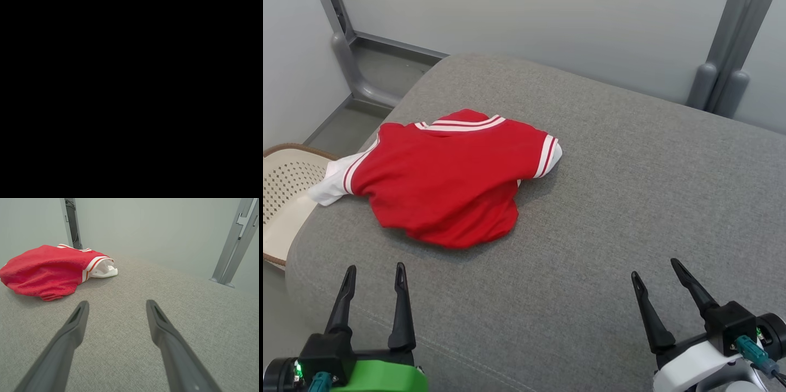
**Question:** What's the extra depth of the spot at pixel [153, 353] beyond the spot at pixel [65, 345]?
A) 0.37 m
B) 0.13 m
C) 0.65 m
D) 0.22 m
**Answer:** B) 0.13 m

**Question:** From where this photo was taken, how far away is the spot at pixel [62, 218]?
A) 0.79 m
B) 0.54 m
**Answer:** A) 0.79 m

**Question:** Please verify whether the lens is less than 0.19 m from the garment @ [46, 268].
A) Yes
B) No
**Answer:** B) No

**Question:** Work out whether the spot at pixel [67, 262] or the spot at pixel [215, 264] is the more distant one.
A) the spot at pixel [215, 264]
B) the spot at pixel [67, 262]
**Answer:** A) the spot at pixel [215, 264]

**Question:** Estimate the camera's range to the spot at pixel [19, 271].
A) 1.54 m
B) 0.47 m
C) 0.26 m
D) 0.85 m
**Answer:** C) 0.26 m

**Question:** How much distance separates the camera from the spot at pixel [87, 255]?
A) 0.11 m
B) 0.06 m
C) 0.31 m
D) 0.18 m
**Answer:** C) 0.31 m

